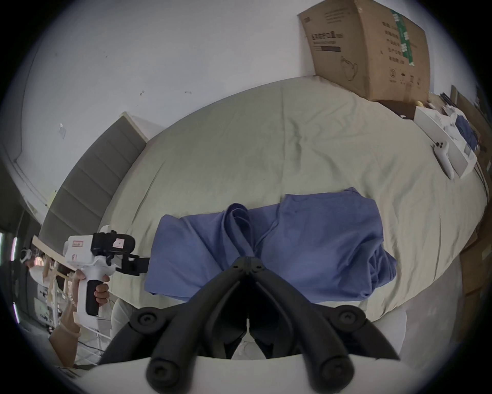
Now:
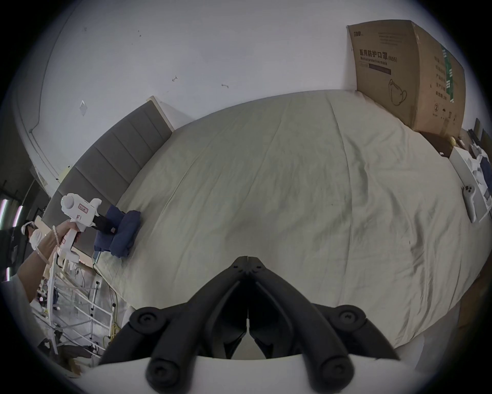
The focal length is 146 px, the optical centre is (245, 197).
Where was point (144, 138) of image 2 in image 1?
[121, 153]
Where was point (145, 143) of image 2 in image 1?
[122, 157]
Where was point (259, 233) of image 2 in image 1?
[202, 213]
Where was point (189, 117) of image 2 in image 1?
[160, 126]
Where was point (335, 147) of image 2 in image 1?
[276, 129]
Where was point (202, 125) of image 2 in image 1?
[170, 132]
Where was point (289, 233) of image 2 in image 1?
[224, 209]
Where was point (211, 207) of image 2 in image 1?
[170, 200]
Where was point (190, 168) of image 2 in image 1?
[158, 172]
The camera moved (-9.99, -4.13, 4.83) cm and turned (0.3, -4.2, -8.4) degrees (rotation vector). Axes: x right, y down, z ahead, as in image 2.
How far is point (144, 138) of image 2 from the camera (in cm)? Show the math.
Match in image 1: (121, 153)
Lens distortion: too large to triangulate
Depth by eye ≈ 80.6 cm
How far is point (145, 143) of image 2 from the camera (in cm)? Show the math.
Match in image 1: (122, 157)
Lens distortion: too large to triangulate
Depth by eye ≈ 81.7 cm
